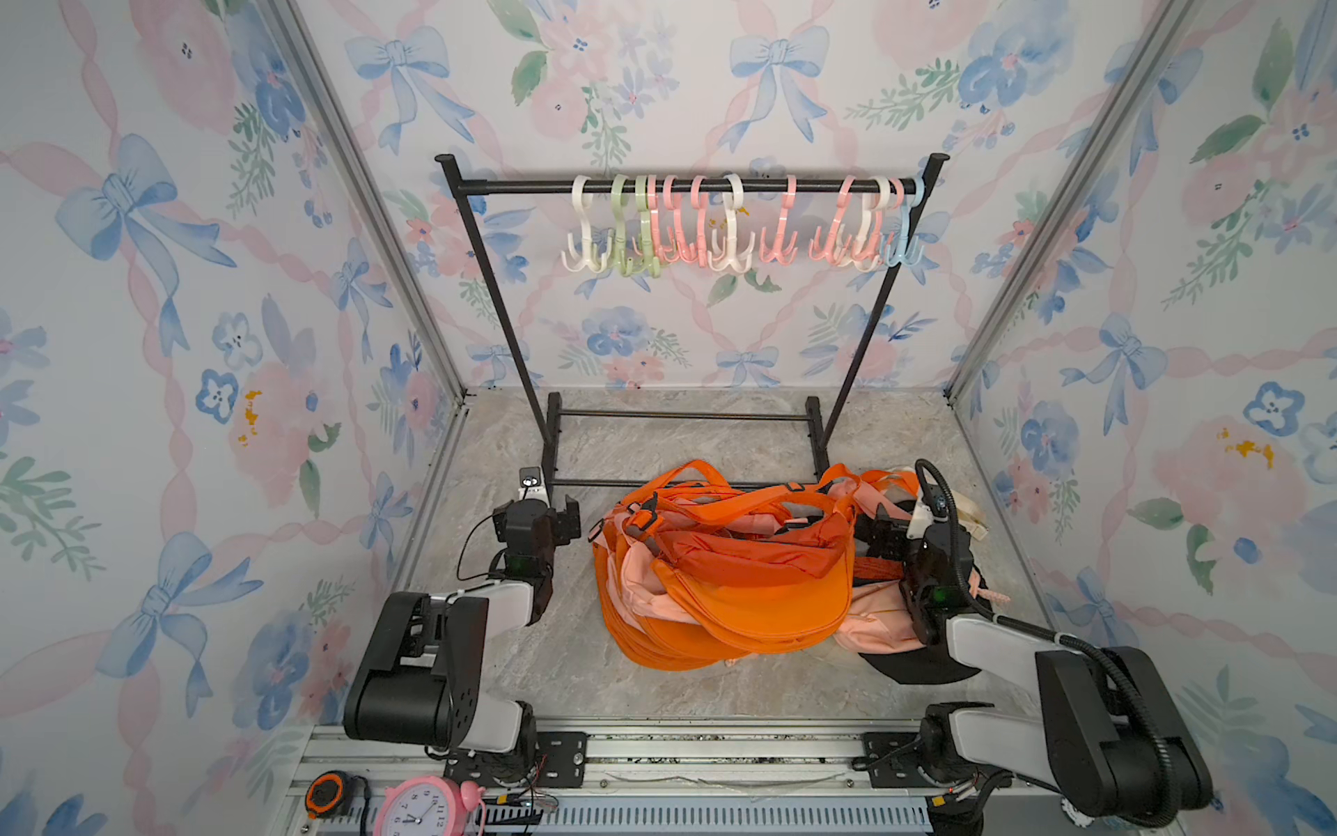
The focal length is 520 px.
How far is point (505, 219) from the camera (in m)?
0.95
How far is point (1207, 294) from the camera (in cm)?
67.9
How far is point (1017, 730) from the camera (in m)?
0.54
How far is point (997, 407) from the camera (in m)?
1.12
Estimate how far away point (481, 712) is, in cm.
55.8
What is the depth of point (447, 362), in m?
1.19
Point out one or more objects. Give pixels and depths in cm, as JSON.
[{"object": "orange sling bag", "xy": [645, 647], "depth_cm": 83.2}, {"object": "white plastic hook", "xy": [732, 189], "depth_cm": 66.5}, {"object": "green plastic hook", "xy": [620, 187], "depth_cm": 66.5}, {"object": "white plastic hook left end", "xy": [592, 256], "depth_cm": 73.5}, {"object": "black metal garment rack", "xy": [585, 442], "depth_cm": 113.9}]
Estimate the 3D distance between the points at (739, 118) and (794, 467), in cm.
64.8
